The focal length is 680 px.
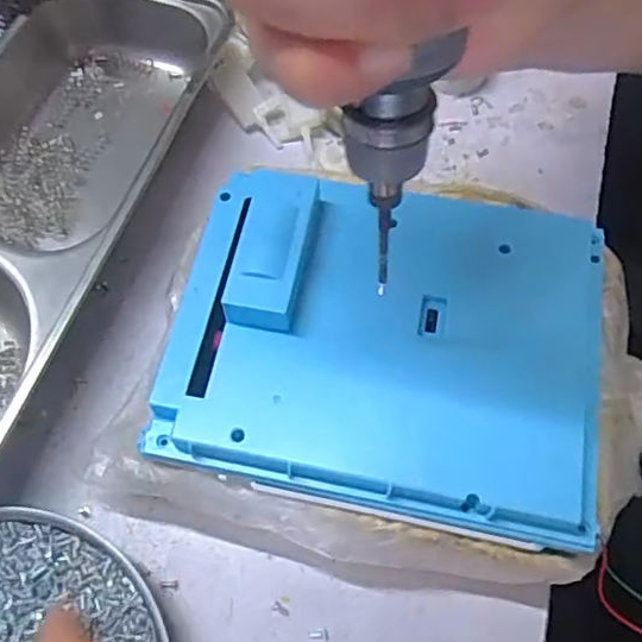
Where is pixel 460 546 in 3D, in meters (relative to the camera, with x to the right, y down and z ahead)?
(0.049, 0.079, 0.239)

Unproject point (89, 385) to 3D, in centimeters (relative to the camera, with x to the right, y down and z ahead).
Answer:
(-10.4, 2.9, 30.2)

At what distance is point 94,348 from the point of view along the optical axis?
12.15 inches

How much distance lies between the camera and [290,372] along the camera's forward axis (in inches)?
9.59

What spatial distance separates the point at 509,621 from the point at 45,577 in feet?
0.59

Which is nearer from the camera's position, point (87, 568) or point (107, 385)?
point (87, 568)

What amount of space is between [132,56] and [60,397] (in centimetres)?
19.8

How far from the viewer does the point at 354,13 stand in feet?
0.41

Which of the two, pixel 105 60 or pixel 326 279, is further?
pixel 105 60

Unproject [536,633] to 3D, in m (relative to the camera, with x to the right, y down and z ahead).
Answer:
(0.082, 0.120, 0.263)

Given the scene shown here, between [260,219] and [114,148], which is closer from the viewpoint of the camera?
[260,219]

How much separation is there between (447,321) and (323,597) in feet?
0.39

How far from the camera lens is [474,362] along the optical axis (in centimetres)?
24.6

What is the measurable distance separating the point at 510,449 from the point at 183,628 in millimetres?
143

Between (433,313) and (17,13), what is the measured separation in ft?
0.89

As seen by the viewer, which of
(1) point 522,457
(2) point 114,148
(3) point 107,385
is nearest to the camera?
(1) point 522,457

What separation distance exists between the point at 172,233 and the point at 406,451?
176 mm

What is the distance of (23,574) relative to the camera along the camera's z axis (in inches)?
9.99

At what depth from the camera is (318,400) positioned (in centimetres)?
24.0

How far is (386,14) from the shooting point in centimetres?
12.5

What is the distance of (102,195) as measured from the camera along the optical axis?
0.34m

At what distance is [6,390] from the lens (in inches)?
11.50

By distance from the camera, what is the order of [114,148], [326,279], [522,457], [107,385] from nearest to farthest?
[522,457] → [326,279] → [107,385] → [114,148]
